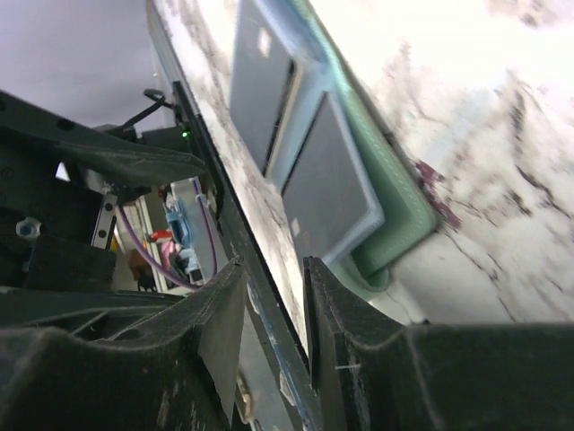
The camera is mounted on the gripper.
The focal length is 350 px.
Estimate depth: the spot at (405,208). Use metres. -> 0.118
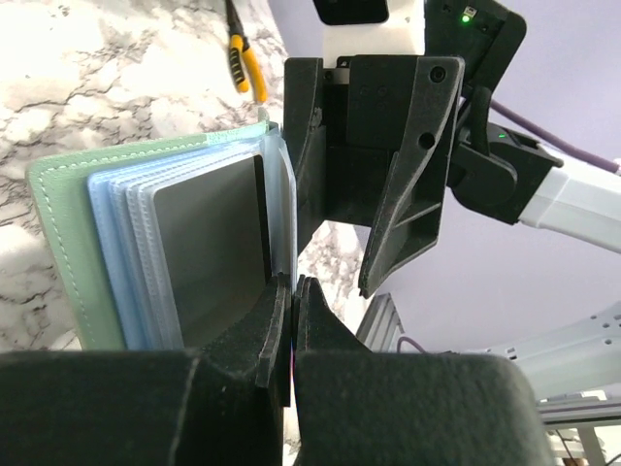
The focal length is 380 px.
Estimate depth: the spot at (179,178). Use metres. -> 0.125
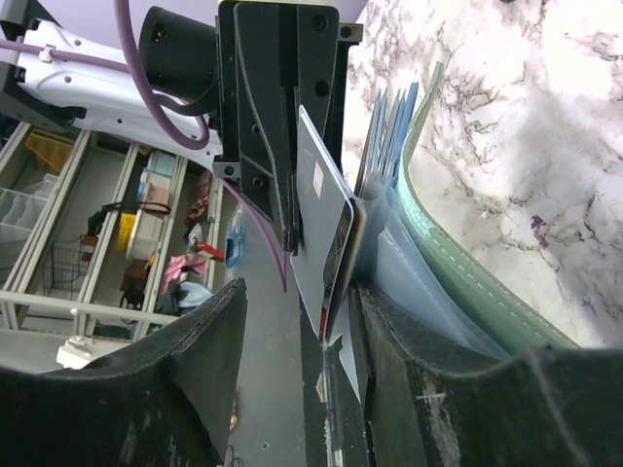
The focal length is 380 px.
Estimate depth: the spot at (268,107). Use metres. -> 0.181
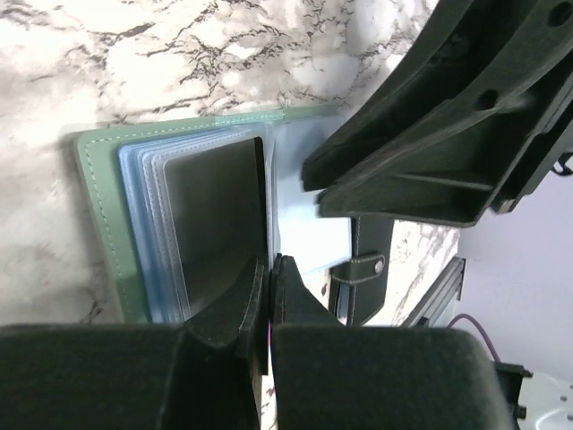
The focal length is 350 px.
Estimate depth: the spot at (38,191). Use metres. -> 0.107
